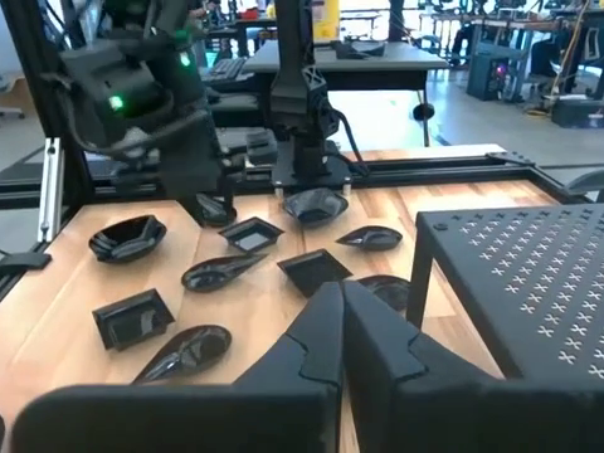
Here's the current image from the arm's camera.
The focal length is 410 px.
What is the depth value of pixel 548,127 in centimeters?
~353.8 cm
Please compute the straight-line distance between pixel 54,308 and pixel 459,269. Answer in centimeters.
~39.8 cm
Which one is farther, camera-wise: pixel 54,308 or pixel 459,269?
pixel 54,308
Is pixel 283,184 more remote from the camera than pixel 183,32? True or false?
true
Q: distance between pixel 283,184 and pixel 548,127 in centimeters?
~371.8 cm
